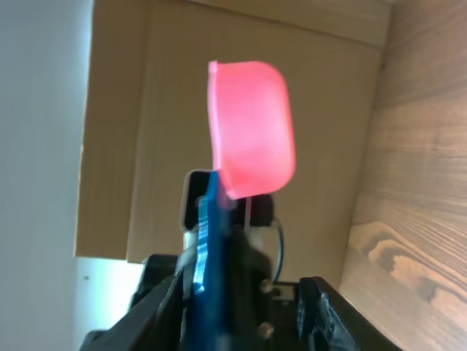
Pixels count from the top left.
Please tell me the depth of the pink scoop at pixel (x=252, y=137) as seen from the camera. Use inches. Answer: Approx. 5.4 inches.
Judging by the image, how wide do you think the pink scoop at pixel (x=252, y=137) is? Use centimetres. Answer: Approx. 3.7 centimetres.
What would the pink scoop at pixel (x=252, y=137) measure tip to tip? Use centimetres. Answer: Approx. 6.2 centimetres.
